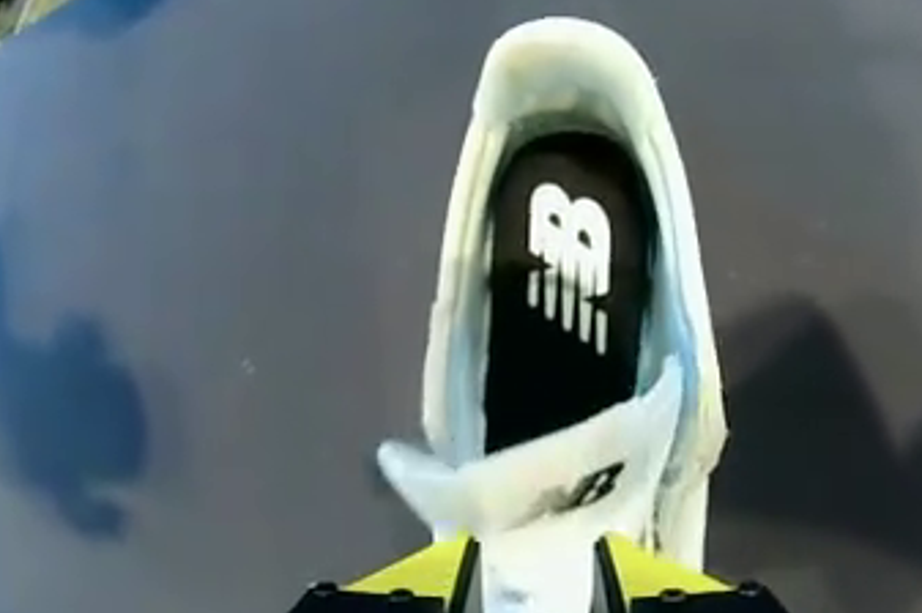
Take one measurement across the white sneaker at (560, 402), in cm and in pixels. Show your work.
Actual size ~ 8.6 cm
Edge pixels: (426, 366), (722, 445)
Size in pixels = sqrt((722 - 426)**2 + (445 - 366)**2) = 306 px
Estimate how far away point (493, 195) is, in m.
0.186
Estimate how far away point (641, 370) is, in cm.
20.4
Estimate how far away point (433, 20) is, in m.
0.267
